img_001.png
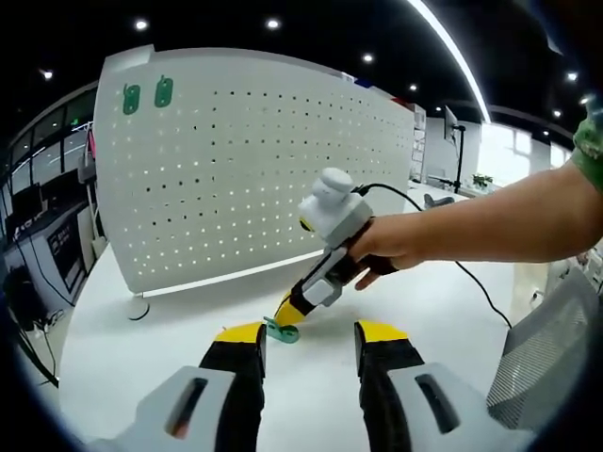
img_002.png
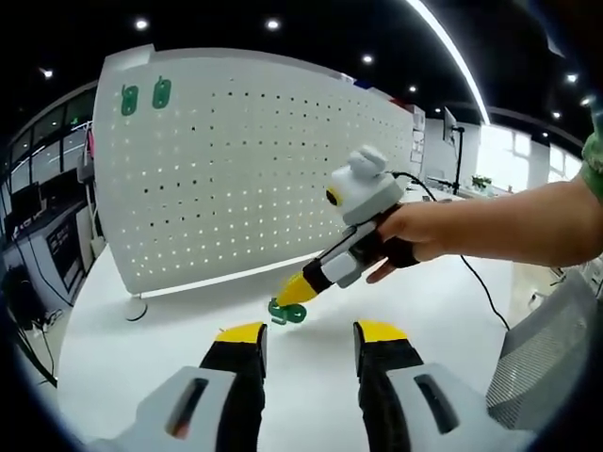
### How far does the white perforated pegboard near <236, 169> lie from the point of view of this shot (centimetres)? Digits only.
27.6

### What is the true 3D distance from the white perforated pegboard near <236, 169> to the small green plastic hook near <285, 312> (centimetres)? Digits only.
21.0

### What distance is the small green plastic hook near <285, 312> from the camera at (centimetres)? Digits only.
20.7

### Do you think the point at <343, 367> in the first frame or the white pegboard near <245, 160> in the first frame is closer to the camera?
point at <343, 367> in the first frame

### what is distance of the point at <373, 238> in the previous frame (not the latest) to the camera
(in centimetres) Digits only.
20.3

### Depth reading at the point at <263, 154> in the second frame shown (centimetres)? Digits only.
28.9

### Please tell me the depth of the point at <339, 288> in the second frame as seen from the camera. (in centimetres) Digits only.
33.1

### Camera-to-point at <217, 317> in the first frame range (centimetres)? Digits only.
24.6

